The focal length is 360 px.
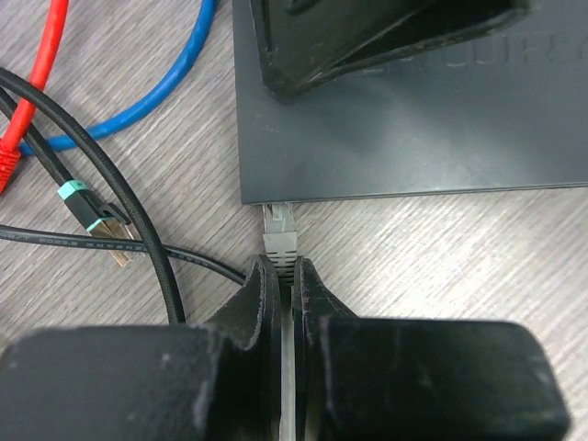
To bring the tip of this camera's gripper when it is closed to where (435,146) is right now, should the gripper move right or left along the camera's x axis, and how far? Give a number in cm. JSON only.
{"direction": "right", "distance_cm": 5.3}

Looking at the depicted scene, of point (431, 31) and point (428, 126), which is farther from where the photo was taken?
point (428, 126)

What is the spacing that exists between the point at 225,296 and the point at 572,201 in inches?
6.00

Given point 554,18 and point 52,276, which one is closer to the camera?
point 554,18

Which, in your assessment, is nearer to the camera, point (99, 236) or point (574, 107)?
point (574, 107)

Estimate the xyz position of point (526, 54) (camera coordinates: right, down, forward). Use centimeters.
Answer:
(8.2, -5.9, 12.6)

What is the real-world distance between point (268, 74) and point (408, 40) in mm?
45

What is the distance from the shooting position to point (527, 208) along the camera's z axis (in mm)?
150

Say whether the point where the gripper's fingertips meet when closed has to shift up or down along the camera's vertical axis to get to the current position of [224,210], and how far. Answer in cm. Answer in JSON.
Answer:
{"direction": "up", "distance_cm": 2.3}

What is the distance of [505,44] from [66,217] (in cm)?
19.2

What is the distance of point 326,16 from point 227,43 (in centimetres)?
8.4

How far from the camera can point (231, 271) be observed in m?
0.155

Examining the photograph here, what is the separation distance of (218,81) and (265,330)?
12.3 centimetres

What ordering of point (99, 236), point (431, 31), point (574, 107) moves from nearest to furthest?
point (431, 31)
point (574, 107)
point (99, 236)

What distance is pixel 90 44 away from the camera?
6.45 inches

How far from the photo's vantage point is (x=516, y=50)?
126mm

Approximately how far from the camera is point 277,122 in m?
0.132

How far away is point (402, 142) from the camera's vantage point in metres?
0.128

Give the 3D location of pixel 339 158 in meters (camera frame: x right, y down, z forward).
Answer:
(0.016, -0.023, 0.130)

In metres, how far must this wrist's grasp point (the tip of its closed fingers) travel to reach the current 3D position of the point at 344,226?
0.030

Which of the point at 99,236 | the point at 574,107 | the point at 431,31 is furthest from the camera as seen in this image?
the point at 99,236

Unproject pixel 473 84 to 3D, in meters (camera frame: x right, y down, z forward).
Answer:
(0.063, -0.049, 0.126)

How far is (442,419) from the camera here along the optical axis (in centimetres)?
3.0

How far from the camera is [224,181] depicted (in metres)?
0.159

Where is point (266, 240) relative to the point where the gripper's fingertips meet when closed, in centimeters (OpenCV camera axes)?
(-0.7, -1.1, -0.9)

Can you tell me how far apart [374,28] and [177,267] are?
12.1 centimetres

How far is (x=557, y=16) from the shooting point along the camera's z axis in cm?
12.6
